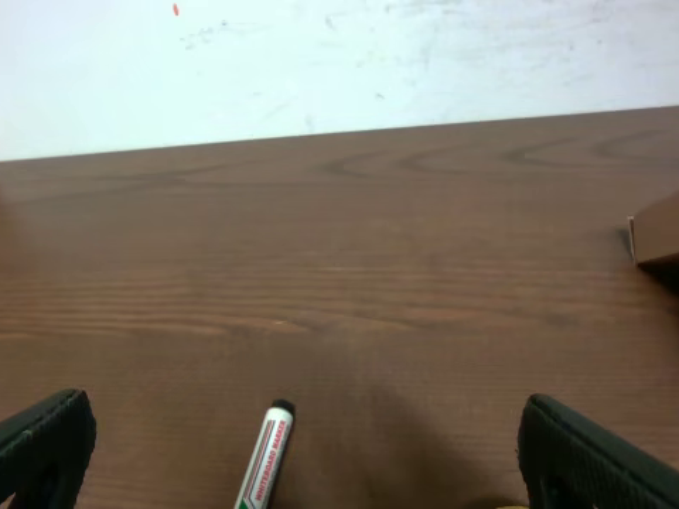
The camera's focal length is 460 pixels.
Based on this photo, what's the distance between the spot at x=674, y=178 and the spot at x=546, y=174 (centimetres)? About 10.8 cm apart.
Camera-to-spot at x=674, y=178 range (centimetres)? Looks like 45.1 cm.
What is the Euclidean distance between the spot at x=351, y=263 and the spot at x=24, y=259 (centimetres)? Close to 32.2 cm.
